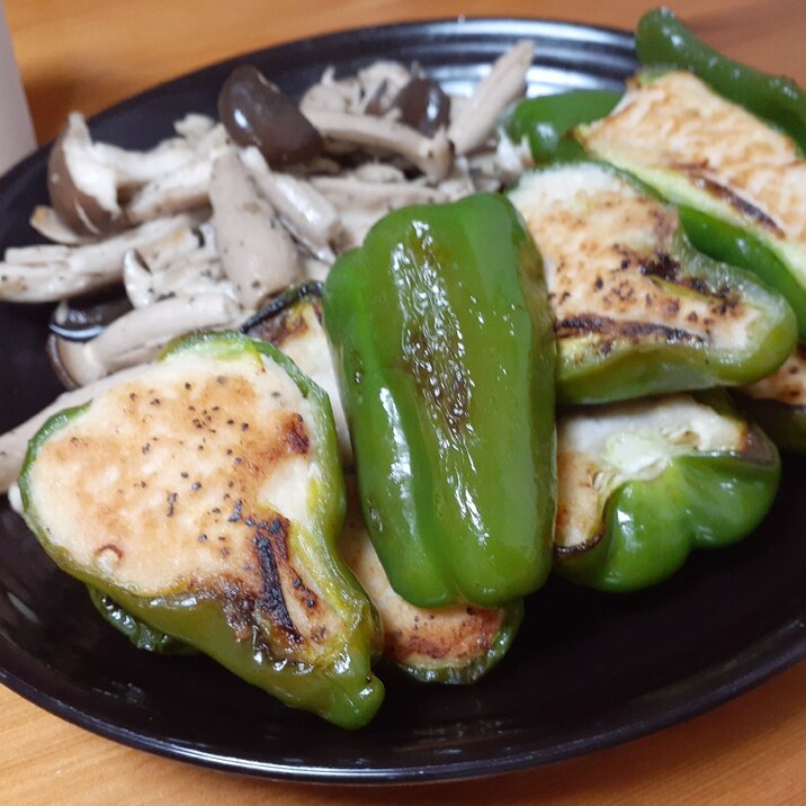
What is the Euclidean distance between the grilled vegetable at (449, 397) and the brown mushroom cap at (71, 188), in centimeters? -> 12.3 centimeters
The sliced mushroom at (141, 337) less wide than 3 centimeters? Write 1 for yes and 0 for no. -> 1
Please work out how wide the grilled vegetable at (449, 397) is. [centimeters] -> 3.4 centimeters
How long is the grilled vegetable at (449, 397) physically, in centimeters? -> 6.7 centimeters
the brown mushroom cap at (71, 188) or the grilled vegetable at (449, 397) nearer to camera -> The grilled vegetable
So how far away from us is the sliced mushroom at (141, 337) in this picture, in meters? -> 0.283 meters
